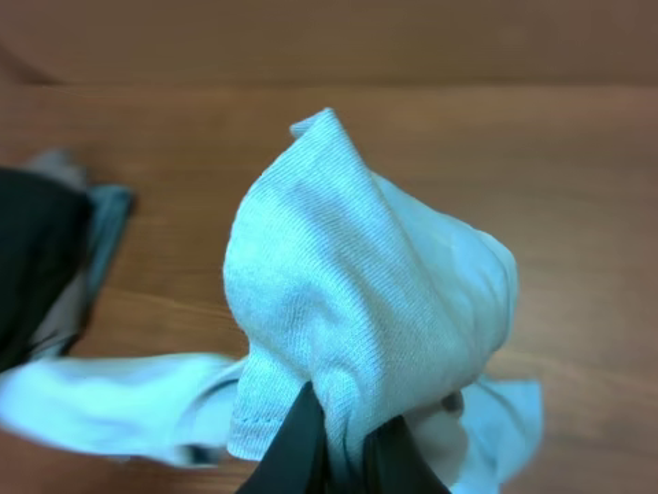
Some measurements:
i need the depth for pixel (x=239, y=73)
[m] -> approx. 0.730 metres
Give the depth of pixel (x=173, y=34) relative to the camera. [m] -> approx. 0.680 metres
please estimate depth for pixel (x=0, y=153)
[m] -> approx. 0.863 metres
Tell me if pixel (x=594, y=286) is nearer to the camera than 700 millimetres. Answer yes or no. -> yes
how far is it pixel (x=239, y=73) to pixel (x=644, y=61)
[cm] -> approx. 57.7 centimetres
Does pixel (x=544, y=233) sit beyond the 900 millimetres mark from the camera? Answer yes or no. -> no
